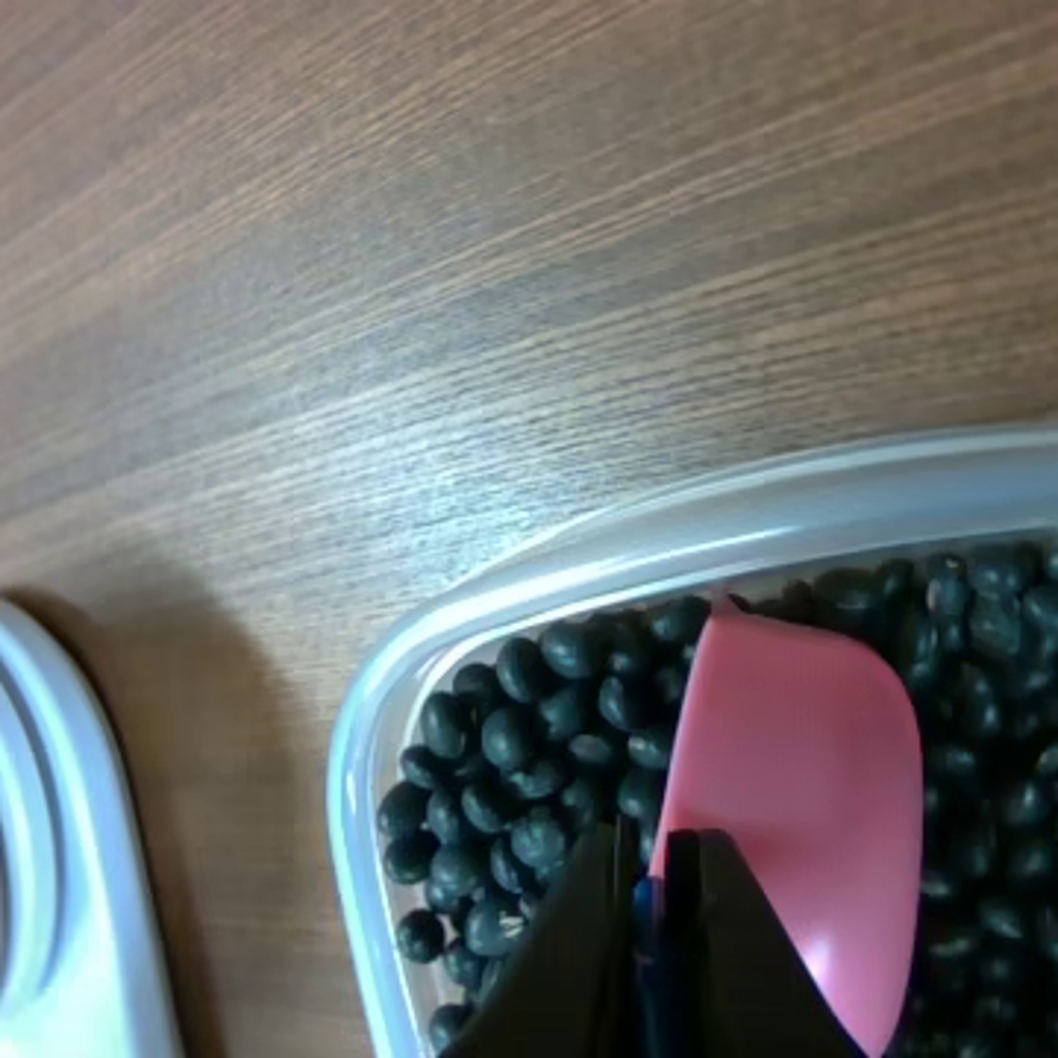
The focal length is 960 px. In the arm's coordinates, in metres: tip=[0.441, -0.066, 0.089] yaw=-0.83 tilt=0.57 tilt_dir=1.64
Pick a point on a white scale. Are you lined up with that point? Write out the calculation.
White scale: pixel (77, 1000)
Going straight down, the gripper lands at: (898, 666)
Offset right in the image ≈ -0.250 m
Offset up in the image ≈ -0.131 m
Image right, in the arm's axes = (cos(yaw), sin(yaw)) = (cos(-0.83), sin(-0.83)) = (0.675, -0.738)
Image up, in the arm's axes = (-sin(yaw), cos(yaw)) = (0.738, 0.675)
Move = offset right × image right + offset up × image up = -0.250 × (0.675, -0.738) + (-0.131) × (0.738, 0.675) = (-0.265, 0.096) m
New position = tip + move = (0.441, -0.066) + (-0.265, 0.096) = (0.176, 0.030) m
Length of the move = √((-0.265)² + 0.096²) = 0.282 m
Lined up (within 0.02 m)? 0.282 ≥ 0.02, so no
